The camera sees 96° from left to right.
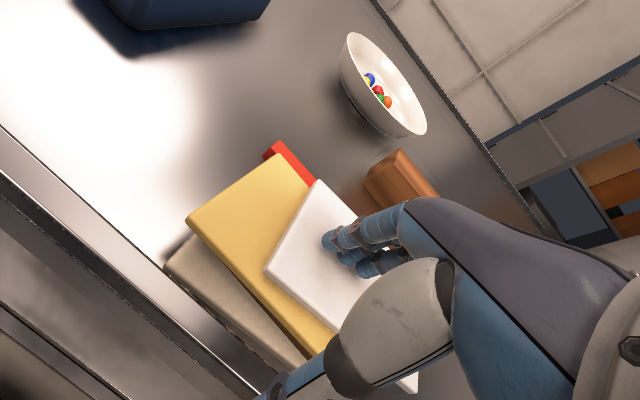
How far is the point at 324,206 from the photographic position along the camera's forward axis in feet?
0.68

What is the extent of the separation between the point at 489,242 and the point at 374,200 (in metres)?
0.27

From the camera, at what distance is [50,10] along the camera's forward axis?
0.584 feet

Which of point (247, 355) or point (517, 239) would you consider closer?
point (517, 239)

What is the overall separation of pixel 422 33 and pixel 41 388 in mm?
3151

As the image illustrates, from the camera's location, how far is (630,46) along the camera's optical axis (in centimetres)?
217.0

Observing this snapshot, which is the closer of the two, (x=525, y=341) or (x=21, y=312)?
(x=525, y=341)

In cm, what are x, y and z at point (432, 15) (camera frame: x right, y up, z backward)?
(97.3, 159.5, -250.2)

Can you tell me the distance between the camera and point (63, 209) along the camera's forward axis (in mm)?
122

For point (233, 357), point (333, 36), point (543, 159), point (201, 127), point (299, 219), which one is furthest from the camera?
point (543, 159)

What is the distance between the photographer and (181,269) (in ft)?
0.50

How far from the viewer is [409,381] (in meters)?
0.18

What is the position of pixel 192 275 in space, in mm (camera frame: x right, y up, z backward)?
(-68, -41, -155)

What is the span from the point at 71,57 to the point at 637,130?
7.670ft

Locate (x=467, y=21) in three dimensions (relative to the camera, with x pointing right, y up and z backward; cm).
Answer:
(124.3, 150.4, -243.8)

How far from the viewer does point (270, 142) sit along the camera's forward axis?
0.857ft

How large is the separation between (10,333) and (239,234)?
2.798ft

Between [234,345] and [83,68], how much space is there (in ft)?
0.61

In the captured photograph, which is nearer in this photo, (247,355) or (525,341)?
(525,341)

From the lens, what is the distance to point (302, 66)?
373 millimetres

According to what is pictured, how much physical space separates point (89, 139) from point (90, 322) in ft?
1.99

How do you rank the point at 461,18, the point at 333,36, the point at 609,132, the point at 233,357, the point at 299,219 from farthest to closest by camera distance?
the point at 461,18, the point at 609,132, the point at 333,36, the point at 299,219, the point at 233,357

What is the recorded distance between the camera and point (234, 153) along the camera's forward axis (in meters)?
0.23
